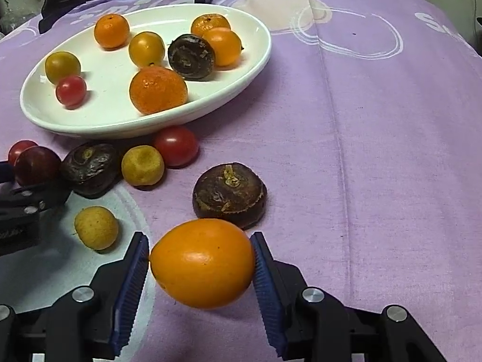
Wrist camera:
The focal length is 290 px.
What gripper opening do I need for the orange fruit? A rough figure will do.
4 centimeters
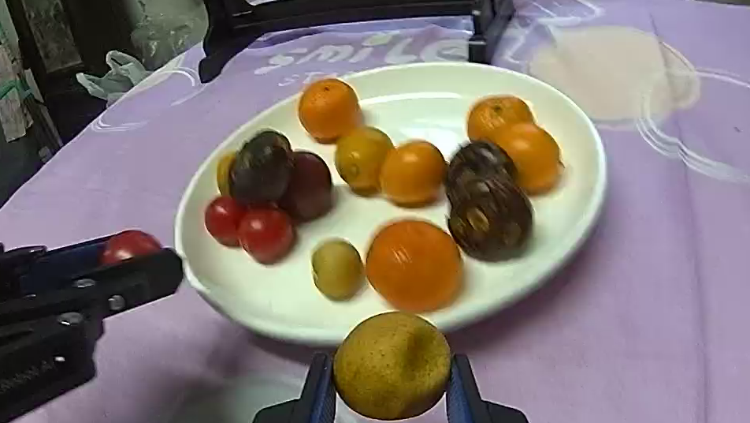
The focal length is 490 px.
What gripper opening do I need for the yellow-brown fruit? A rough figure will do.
3 centimeters
